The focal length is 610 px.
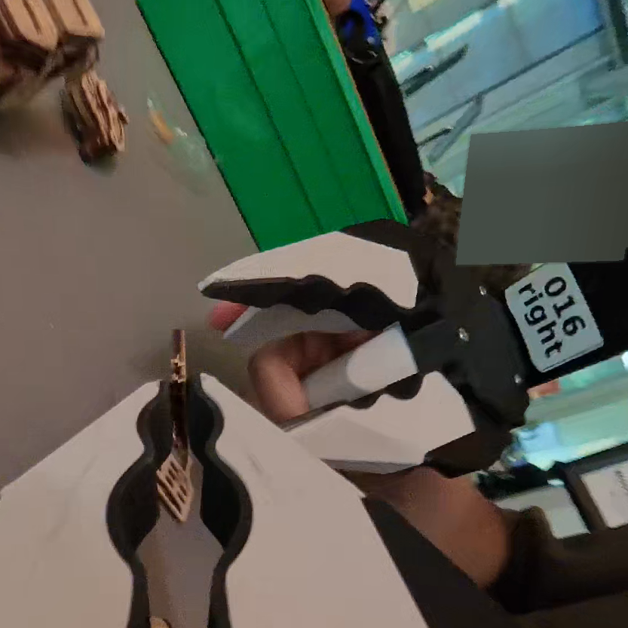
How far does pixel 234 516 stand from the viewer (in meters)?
0.094

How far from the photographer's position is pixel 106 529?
80 mm

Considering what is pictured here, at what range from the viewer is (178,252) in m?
0.341

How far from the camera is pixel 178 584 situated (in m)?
0.203

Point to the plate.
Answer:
(176,421)

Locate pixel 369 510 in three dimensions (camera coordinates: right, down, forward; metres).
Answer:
(0.008, 0.031, 0.092)

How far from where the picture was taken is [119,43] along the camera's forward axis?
15.52 inches

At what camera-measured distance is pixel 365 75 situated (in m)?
1.674

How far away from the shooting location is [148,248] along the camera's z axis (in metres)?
0.306

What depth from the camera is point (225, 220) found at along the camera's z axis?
44.9 centimetres
